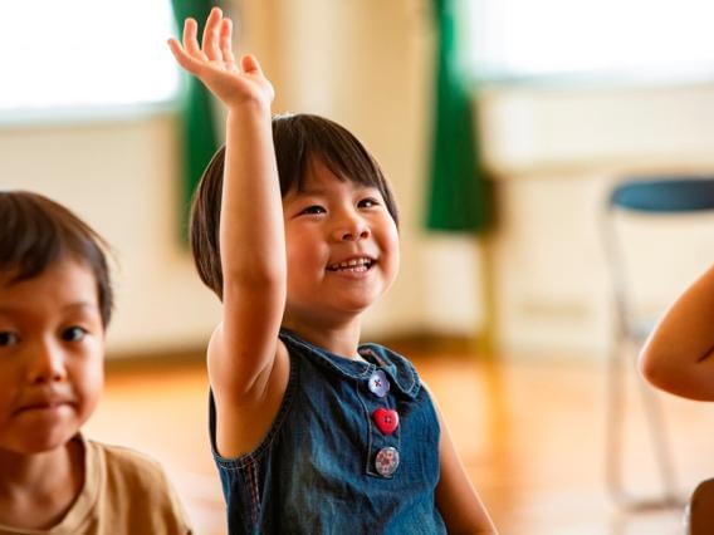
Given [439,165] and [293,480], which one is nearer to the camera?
[293,480]

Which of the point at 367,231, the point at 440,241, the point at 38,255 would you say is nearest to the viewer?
the point at 38,255

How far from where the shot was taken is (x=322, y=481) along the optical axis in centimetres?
227

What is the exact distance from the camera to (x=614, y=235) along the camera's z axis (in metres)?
9.51

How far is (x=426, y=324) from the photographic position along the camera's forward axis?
1152 cm

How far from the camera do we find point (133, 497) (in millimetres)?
2141

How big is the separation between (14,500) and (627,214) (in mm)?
7642

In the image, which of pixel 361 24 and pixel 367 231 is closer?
pixel 367 231

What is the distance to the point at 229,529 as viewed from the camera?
2.34 meters

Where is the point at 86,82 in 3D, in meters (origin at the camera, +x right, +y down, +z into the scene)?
(-1.22, -0.84, 10.53)

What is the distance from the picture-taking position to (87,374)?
6.39 feet

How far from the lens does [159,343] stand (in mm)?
10866

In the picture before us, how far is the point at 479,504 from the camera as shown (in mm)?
2518

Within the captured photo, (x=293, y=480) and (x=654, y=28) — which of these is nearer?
(x=293, y=480)

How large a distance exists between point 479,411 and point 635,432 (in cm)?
97

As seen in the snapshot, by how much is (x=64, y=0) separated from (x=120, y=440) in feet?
10.7

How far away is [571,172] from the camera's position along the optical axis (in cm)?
1005

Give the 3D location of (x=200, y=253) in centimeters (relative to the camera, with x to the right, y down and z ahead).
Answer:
(-16, -1, 240)

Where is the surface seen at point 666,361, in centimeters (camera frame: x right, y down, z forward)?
(33, 10, 248)

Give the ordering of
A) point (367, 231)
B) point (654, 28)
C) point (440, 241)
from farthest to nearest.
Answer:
point (440, 241) > point (654, 28) > point (367, 231)

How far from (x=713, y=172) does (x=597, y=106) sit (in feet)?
3.05

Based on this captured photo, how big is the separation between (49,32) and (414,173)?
199 cm

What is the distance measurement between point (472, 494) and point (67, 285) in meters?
0.70
